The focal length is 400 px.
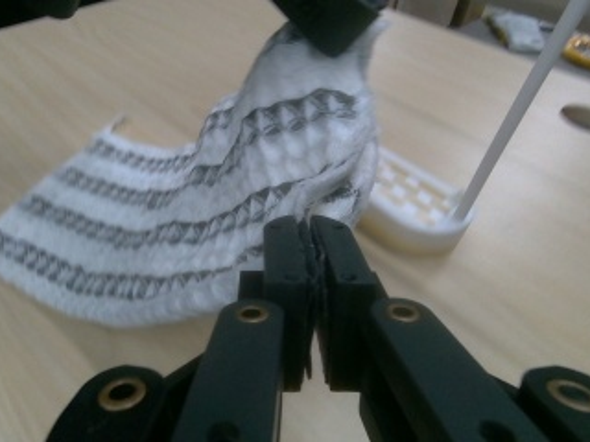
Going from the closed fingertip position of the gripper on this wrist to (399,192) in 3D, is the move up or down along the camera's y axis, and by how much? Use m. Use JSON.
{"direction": "up", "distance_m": 0.029}

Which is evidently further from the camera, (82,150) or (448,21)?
(448,21)

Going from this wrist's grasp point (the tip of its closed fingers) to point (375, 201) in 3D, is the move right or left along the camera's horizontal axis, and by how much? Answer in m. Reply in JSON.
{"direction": "right", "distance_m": 0.053}

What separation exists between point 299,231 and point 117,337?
160mm

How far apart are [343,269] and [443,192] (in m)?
0.23

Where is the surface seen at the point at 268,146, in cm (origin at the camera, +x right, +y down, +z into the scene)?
(-0.9, -2.4, 12.9)

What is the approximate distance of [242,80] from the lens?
407 millimetres

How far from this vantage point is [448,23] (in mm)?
2069

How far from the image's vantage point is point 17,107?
13.63 inches

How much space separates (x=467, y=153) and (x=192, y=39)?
326 millimetres

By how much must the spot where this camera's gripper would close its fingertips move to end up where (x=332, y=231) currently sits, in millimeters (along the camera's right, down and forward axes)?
(9, -6, -14)

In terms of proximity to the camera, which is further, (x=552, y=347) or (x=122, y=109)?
(x=122, y=109)

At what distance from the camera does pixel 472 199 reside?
25.1 centimetres

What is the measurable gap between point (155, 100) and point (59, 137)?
93 mm

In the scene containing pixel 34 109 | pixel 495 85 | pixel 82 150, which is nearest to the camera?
pixel 82 150

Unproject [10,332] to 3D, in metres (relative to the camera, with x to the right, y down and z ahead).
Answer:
(-0.159, 0.062, 0.209)

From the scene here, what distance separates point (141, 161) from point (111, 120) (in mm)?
68

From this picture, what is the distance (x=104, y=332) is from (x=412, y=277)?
186mm

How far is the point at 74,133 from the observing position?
328 millimetres

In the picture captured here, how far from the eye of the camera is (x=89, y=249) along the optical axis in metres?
0.25

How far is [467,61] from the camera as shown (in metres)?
0.47

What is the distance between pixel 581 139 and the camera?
0.38 metres

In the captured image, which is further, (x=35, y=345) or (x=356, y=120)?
(x=35, y=345)

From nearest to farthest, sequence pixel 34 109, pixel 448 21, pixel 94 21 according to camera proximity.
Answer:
pixel 34 109 → pixel 94 21 → pixel 448 21

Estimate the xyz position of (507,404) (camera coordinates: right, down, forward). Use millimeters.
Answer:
(27, 23, 52)

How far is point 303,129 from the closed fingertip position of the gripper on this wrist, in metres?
0.04

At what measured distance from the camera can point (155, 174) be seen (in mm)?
300
